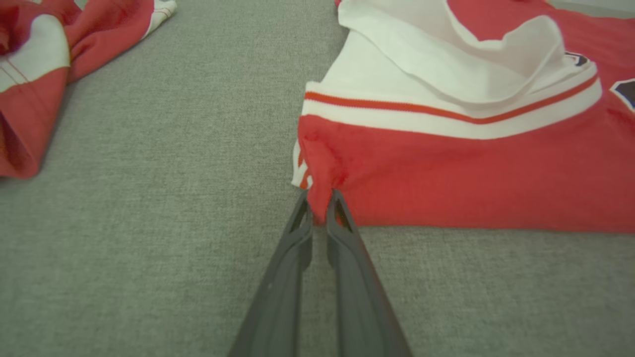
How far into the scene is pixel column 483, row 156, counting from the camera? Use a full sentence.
The camera is separated from pixel column 483, row 156 by 0.114 m.
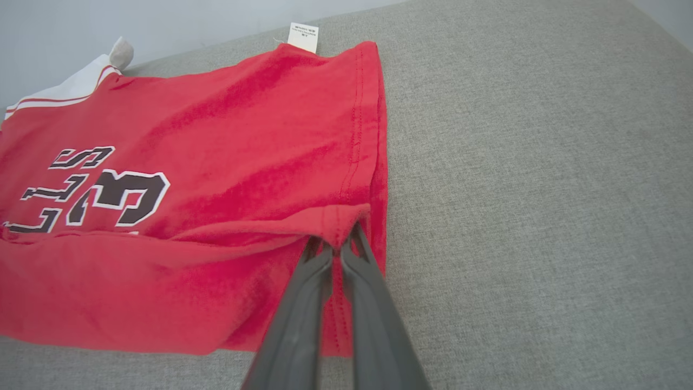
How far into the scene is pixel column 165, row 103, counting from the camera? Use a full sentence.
The camera is separated from pixel column 165, row 103 by 0.222 m.
